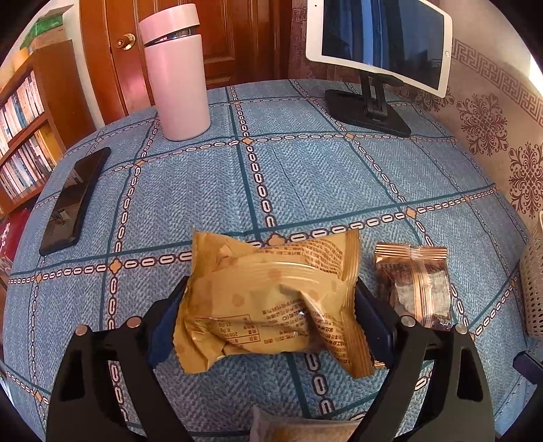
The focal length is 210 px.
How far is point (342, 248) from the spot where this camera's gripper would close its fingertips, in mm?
51

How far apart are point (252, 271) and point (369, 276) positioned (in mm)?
86

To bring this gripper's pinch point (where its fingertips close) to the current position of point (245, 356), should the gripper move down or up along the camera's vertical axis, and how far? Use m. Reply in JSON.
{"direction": "down", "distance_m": 0.038}

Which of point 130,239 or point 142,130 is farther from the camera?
point 142,130

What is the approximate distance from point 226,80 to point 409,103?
64.5 cm

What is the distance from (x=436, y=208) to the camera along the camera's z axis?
0.161 m

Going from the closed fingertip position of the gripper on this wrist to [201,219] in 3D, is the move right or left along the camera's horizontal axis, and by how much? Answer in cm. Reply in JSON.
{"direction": "left", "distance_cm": 5.0}

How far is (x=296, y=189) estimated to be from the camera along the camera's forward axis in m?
0.170

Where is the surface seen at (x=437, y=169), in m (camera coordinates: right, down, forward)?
(0.222, -0.071, 0.202)

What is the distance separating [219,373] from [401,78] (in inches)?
14.58

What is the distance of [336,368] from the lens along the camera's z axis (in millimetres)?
91

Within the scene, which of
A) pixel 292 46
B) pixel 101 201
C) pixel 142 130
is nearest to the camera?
pixel 101 201

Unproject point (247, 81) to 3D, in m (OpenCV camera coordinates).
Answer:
(-0.086, -0.554, 0.678)

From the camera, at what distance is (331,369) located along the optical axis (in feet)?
0.299

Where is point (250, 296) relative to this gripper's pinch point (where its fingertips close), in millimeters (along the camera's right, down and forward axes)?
(-7, -6, -54)

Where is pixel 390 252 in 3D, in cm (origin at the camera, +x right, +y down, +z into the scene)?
(8.0, 2.0, 12.1)

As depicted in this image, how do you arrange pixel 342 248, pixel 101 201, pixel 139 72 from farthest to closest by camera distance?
pixel 139 72 → pixel 101 201 → pixel 342 248

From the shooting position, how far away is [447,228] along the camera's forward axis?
0.480ft

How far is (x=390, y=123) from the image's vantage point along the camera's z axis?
253 millimetres

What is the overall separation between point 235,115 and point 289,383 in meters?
0.290

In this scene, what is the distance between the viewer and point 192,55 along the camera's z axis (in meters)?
0.152

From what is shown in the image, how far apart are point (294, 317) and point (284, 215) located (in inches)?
3.45

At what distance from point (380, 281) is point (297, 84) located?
1.253 feet

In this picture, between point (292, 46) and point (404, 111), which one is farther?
point (292, 46)

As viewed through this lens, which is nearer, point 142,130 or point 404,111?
point 142,130

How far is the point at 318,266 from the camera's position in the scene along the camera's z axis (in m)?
0.093

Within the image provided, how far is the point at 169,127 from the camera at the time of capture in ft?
0.684
